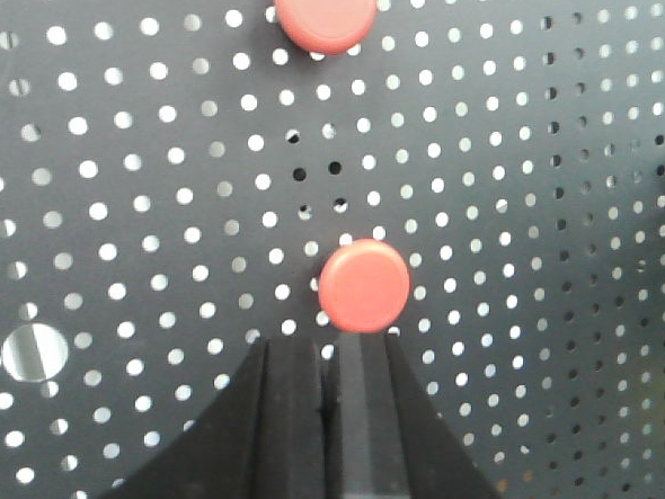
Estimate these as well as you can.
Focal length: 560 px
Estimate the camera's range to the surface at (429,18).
24.2 centimetres
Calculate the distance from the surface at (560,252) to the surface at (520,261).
2.6 centimetres
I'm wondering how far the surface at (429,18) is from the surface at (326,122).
6.5 centimetres
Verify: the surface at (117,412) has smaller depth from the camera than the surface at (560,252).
yep
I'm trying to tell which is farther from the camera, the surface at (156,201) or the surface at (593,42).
the surface at (593,42)
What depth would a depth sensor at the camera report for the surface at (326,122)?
23.5 centimetres
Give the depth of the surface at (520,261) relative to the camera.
28.0 centimetres
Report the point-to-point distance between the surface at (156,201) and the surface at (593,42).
22.0 centimetres
